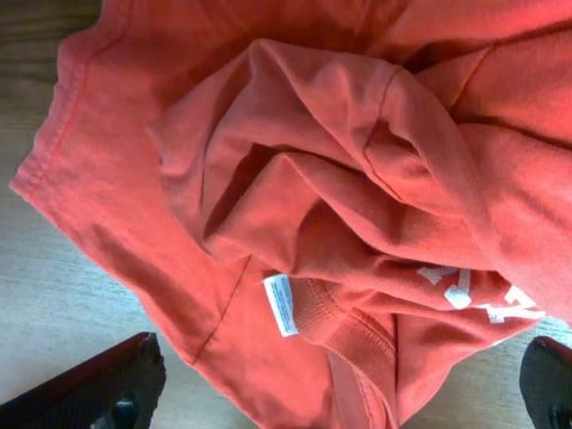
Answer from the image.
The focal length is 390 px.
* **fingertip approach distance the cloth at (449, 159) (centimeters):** 5.6
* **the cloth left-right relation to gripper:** right
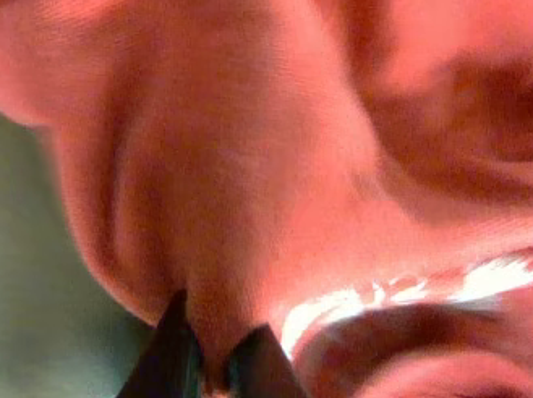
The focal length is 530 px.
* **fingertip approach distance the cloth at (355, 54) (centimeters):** 6.4
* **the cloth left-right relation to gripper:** right
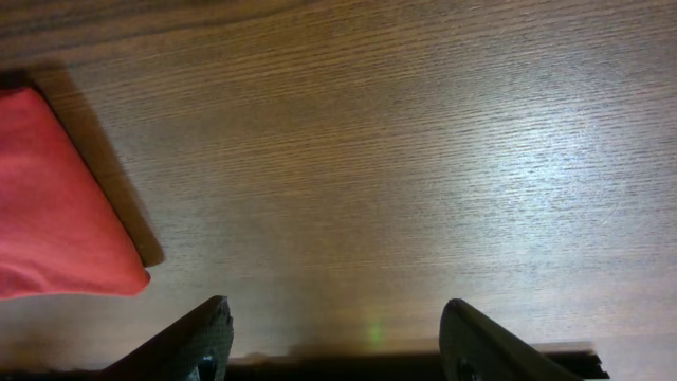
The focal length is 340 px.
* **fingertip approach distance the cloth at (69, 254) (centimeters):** 12.7
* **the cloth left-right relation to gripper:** left
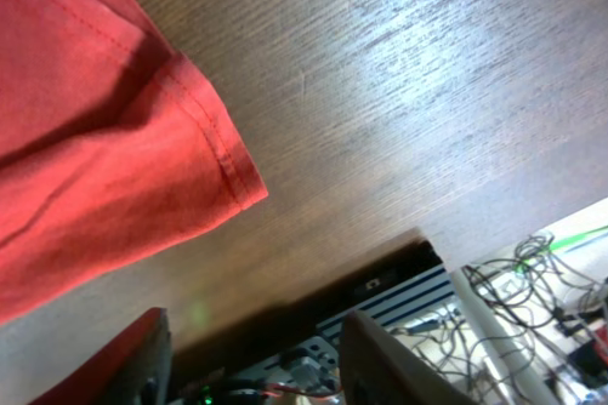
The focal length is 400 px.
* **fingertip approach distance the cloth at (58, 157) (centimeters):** 7.5
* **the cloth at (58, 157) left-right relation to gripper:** left
